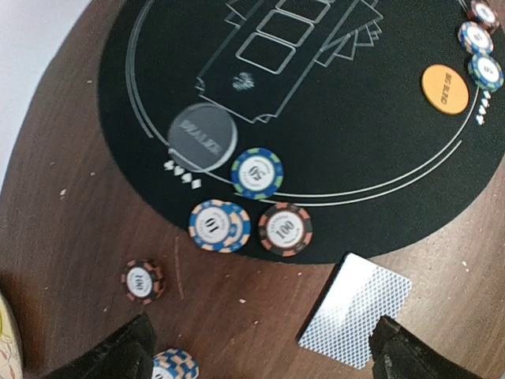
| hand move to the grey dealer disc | 5.0 cm left, 4.4 cm up, 15.2 cm forward |
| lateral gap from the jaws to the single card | 7.4 cm right |
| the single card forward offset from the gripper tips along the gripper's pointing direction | 7.2 cm |
